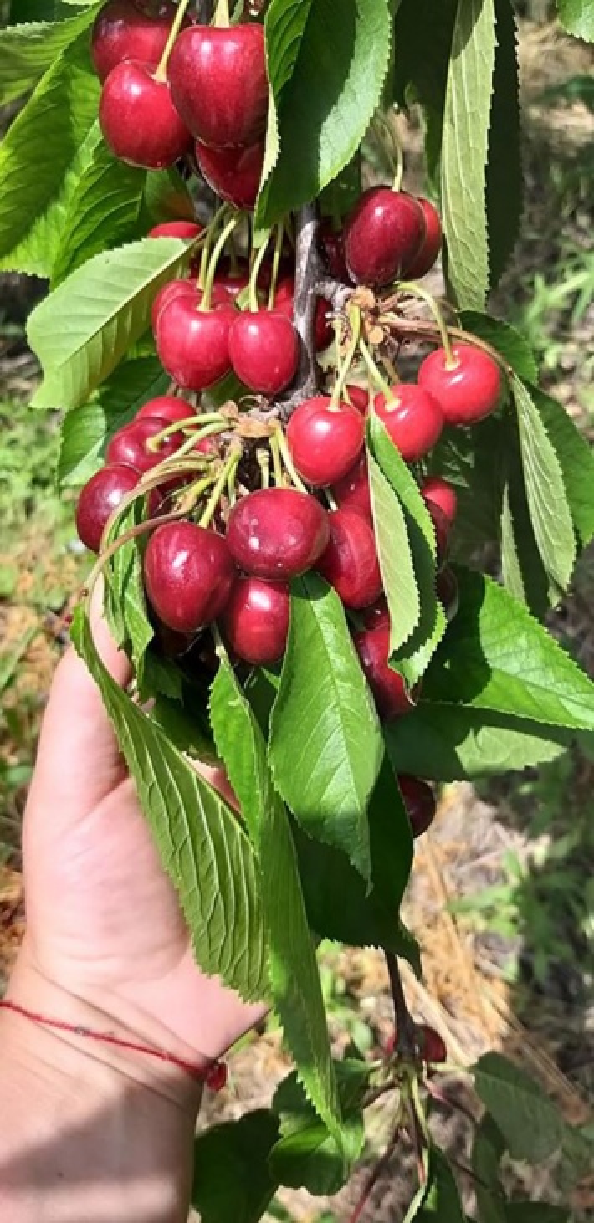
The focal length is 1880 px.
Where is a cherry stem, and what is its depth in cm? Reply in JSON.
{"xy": [437, 317], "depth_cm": 42.9}
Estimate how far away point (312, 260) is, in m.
0.438
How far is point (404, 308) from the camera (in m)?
0.446
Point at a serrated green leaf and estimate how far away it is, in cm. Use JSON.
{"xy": [276, 899], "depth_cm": 40.1}
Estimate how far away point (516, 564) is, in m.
0.512
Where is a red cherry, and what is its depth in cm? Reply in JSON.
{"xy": [221, 82], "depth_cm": 39.6}
